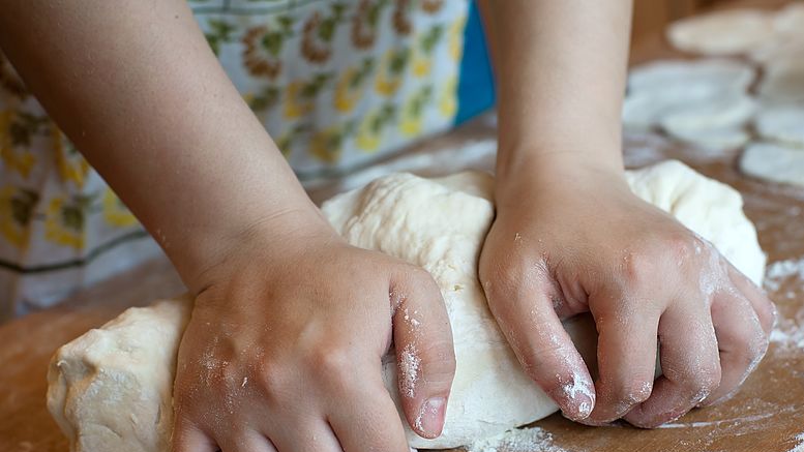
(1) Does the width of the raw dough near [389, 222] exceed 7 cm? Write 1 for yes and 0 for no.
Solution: 1
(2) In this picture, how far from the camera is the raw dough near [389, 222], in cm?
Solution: 70.3
